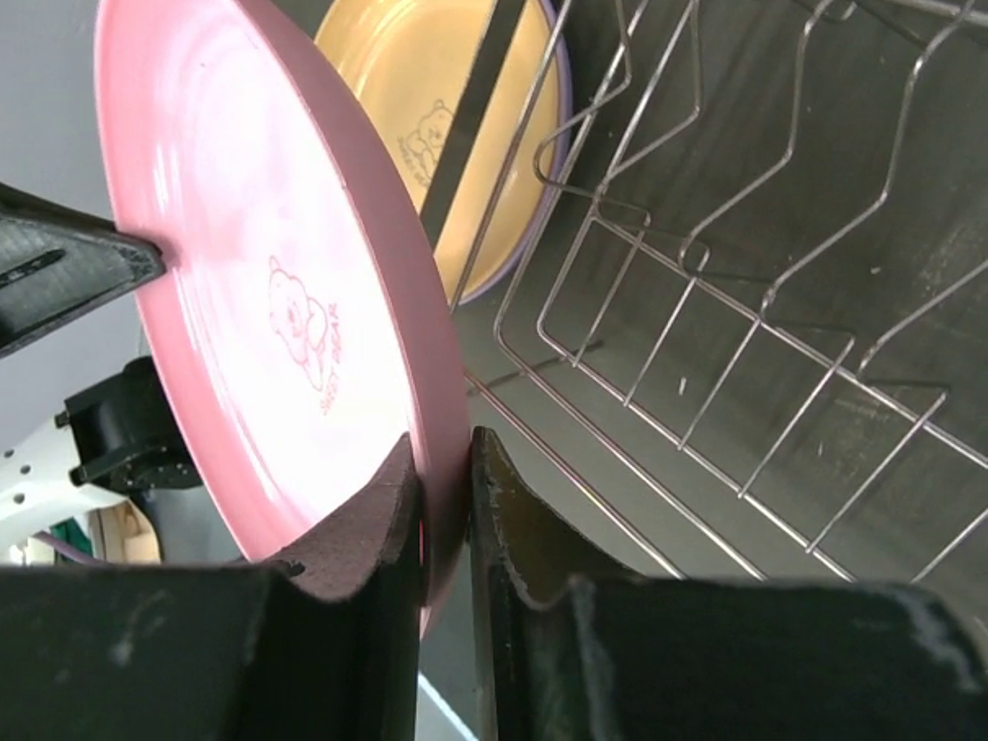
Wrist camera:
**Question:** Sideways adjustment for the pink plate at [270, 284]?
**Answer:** left 0.056 m

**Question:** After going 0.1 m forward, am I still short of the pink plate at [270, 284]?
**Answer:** no

